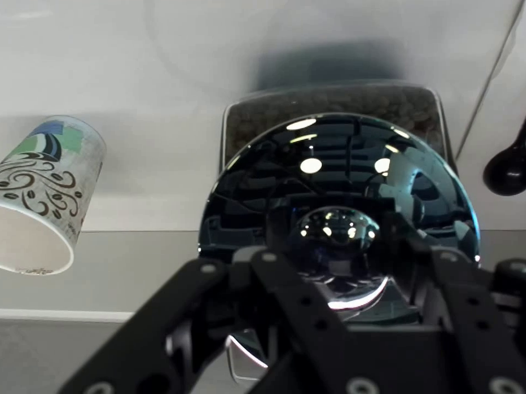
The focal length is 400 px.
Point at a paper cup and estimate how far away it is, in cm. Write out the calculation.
Position in the image: (35, 185)
Edge pixels: (2, 161), (77, 241)
Size in the image = sqrt((77 - 2)^2 + (241 - 161)^2) = 110 px
Real size: about 8.0 cm
Distance = focal length * real size / size in the image = 400 * 8.0 / 110 = 29.1 cm
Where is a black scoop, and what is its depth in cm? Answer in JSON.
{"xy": [514, 166], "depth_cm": 33.9}
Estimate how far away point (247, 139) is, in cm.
23.7
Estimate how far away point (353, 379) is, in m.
0.071
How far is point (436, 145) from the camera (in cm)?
21.4
